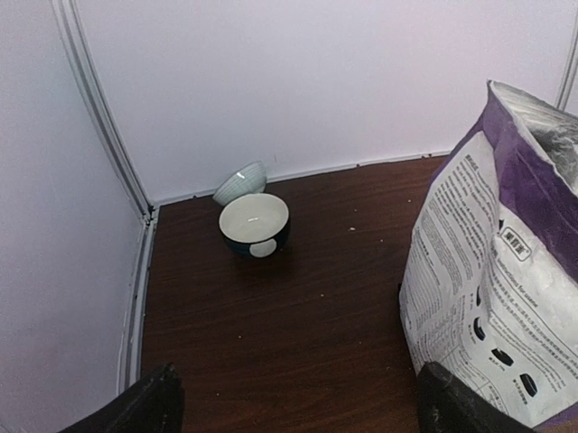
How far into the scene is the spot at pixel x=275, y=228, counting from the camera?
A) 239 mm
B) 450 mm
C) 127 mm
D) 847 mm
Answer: B)
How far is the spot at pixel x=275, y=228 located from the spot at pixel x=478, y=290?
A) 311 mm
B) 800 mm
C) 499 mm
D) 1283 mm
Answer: A)
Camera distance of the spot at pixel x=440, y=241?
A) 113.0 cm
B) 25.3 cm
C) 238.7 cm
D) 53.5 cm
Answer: B)
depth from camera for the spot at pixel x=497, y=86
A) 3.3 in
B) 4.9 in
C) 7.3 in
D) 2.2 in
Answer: C)
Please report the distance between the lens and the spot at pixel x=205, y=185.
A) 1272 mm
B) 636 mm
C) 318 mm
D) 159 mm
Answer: B)
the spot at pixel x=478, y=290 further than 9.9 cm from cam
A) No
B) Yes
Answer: B)
